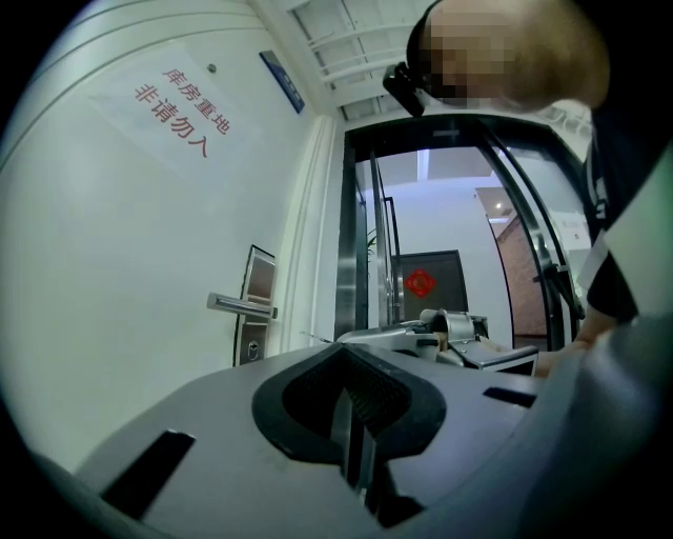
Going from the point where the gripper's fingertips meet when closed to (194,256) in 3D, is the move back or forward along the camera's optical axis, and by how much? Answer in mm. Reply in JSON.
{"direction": "forward", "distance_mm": 82}

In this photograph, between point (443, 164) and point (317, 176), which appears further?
point (443, 164)

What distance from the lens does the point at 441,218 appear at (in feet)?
11.974

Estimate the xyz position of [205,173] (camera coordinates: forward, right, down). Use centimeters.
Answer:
(19.9, -22.5, -16.2)

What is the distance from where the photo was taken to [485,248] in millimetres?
3081

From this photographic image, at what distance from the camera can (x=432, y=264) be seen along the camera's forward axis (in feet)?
11.071

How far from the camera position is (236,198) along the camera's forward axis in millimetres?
266

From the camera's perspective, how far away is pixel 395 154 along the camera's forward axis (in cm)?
115.2

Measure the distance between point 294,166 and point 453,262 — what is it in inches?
156.52

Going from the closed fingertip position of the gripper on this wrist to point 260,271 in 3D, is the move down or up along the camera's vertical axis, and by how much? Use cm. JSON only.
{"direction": "up", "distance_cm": 4.7}

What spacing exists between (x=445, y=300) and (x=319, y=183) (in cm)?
359.7

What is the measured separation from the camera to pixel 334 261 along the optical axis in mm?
646

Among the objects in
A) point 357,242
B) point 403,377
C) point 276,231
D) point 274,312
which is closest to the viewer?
point 403,377

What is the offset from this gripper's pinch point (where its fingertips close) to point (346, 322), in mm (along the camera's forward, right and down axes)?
(480, 26, 157)

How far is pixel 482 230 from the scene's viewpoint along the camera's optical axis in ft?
10.672

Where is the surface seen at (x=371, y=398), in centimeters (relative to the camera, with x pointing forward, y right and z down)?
(7.2, 1.9, 7.2)

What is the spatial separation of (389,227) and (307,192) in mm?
1350

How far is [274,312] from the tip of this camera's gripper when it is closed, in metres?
0.202

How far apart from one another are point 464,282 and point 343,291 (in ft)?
12.060

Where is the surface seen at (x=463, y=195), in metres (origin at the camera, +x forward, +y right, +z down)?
(3.686, 3.667, -2.128)

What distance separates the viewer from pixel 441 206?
3748 mm

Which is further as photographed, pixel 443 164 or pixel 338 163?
pixel 443 164

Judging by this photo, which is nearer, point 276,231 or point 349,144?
point 276,231

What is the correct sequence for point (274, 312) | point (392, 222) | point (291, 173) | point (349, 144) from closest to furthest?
point (274, 312)
point (291, 173)
point (349, 144)
point (392, 222)

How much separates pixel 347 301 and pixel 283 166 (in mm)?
522

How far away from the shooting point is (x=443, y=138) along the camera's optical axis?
93.0 centimetres

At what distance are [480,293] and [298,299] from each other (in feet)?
13.460
